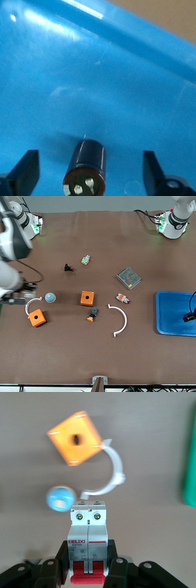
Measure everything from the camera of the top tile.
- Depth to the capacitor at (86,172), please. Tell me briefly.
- The z-distance from the camera to the capacitor at (86,172) is 158 millimeters.
